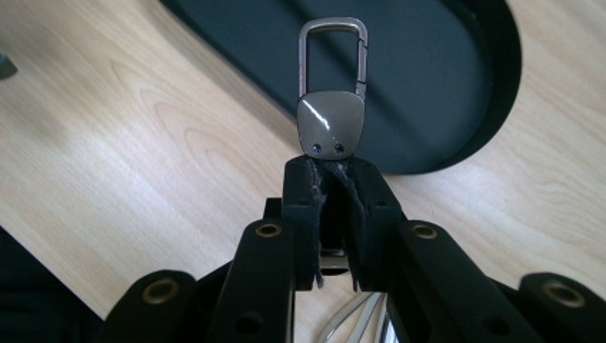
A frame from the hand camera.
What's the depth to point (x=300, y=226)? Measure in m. Approximately 0.08 metres.
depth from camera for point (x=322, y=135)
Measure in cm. Point (x=322, y=135) sits about 9 centimetres away.
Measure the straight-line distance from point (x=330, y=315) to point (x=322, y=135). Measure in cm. Roughly 17 centimetres in a straight line.
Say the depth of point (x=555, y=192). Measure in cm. Somewhere near 23 centimetres.
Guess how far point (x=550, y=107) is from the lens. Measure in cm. The camera is 23 centimetres from point (x=550, y=107).
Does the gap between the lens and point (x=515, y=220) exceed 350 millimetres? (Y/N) N
